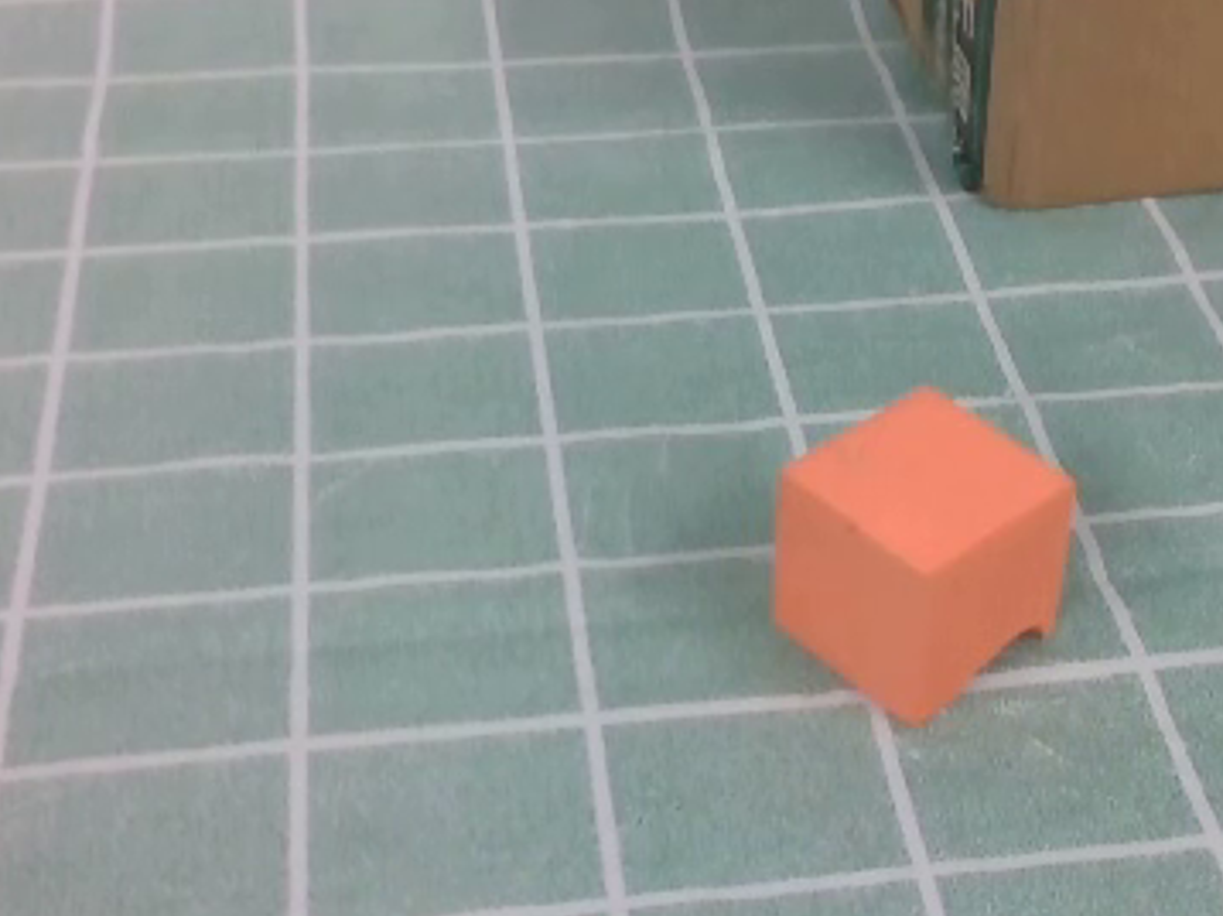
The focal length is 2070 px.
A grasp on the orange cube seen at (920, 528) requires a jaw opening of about 50 mm.
